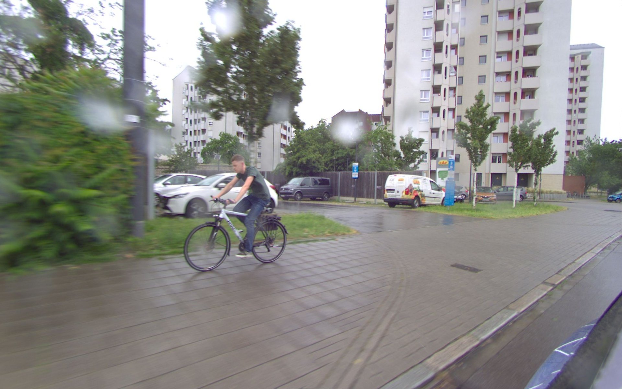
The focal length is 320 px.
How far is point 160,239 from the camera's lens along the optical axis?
623 centimetres

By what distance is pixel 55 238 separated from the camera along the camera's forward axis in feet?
14.9

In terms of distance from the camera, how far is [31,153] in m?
4.41

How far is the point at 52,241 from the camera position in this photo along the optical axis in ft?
14.8

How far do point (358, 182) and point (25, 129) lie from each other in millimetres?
23583

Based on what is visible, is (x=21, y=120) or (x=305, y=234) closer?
(x=21, y=120)

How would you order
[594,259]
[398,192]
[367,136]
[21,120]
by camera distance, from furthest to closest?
1. [367,136]
2. [398,192]
3. [594,259]
4. [21,120]

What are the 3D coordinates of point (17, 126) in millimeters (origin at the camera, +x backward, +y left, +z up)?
(-4481, 4040, 865)

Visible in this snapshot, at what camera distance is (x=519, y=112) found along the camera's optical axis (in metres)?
41.7

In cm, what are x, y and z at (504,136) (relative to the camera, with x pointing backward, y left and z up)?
(-4381, -2696, 704)

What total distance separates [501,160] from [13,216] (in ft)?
179

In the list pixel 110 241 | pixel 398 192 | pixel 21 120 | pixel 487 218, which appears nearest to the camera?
pixel 21 120

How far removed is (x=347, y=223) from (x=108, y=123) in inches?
266

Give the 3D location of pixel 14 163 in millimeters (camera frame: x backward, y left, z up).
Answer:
(-4246, 3862, 341)

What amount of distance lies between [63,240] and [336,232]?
5.70m

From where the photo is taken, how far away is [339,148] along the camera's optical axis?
152 ft

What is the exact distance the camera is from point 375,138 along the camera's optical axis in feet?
145

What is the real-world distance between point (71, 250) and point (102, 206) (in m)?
0.73

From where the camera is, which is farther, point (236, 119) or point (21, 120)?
point (236, 119)

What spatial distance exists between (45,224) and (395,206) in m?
15.3

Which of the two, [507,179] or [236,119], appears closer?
[236,119]

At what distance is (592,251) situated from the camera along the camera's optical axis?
7.55 m

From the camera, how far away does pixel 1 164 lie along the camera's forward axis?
14.3ft
